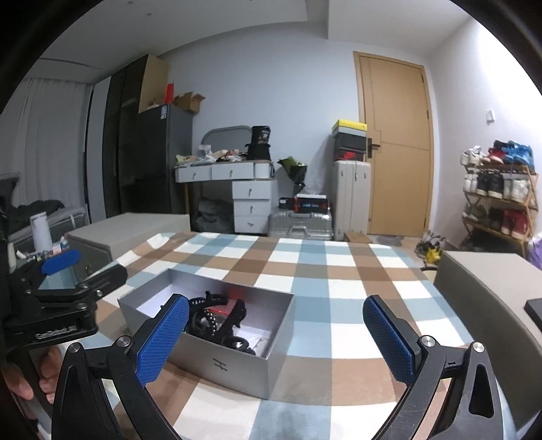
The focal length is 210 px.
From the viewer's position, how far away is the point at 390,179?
194.3 centimetres

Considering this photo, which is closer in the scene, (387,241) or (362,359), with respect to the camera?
(362,359)

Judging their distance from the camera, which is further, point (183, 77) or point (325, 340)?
point (183, 77)

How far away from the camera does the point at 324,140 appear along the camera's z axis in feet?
6.375

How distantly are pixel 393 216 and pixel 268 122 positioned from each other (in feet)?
5.532

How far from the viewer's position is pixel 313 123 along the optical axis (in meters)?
1.903

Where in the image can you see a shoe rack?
(498,193)

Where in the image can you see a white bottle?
(40, 229)

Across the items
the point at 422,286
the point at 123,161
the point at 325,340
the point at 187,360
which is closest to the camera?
the point at 187,360

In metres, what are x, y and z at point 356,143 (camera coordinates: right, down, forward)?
(0.670, -0.778, 1.558)

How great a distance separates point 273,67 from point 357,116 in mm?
1082

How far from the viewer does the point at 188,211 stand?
2062mm

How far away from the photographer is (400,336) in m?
0.068

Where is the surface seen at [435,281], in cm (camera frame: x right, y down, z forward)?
(36.3, 10.5, 36.8)

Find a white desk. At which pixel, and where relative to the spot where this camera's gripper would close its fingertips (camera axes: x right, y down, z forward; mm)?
[237,189], offset (-343, -429, 1626)

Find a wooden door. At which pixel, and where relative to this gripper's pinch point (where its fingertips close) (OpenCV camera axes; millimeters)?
[396, 145], offset (1274, -995, 1687)

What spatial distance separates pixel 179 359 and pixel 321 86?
2402 millimetres

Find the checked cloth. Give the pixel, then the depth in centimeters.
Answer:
(338, 288), 34.2 centimeters

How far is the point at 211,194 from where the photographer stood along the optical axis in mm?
2246

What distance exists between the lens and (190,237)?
59.4 centimetres

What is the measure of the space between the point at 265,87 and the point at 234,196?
130.0 centimetres

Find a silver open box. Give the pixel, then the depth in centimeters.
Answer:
(237, 369), 14.1 centimeters

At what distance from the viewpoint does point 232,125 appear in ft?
6.661
